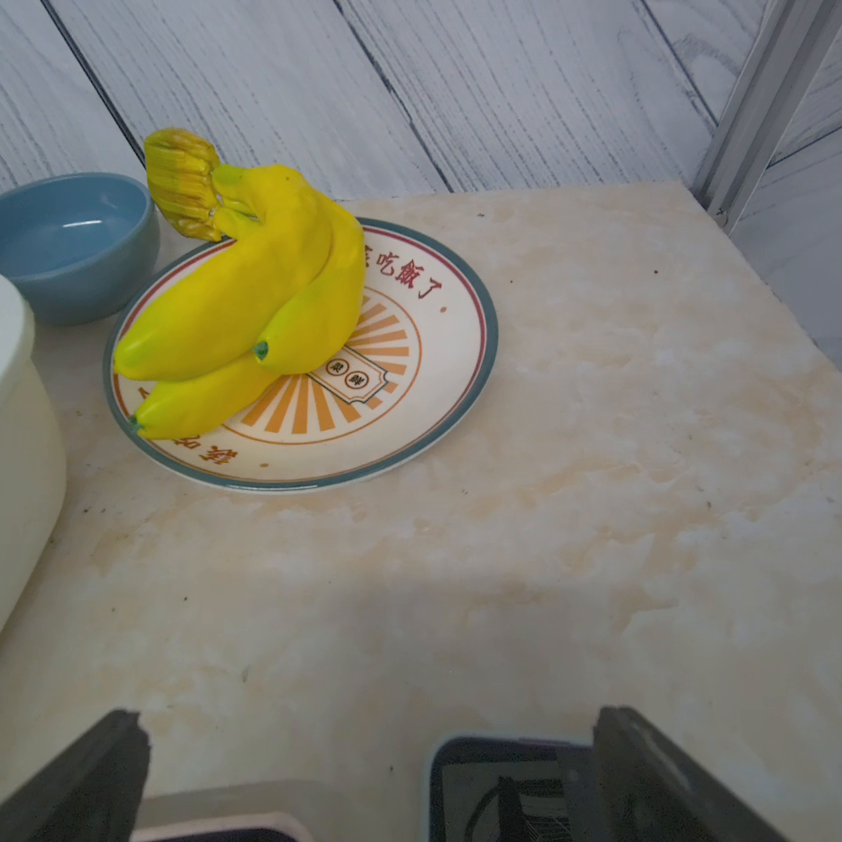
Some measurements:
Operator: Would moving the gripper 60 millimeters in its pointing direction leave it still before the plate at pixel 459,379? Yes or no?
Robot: Yes.
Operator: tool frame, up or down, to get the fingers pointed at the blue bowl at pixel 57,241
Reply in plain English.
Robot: For pointing at the blue bowl at pixel 57,241, the required vertical shift in the end effector's frame is up.
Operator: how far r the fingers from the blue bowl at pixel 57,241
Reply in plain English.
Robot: Around 358 millimeters to the blue bowl at pixel 57,241.
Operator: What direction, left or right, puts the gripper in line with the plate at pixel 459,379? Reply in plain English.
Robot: Right, no doubt.
